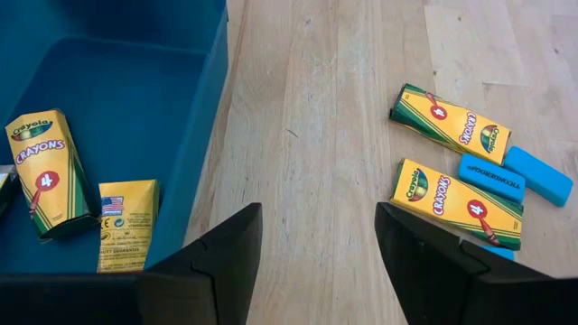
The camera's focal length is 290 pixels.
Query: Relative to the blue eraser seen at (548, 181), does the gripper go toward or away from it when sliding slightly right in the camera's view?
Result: toward
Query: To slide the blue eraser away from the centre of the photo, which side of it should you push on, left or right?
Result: left
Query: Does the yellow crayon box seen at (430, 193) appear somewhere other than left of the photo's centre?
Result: yes
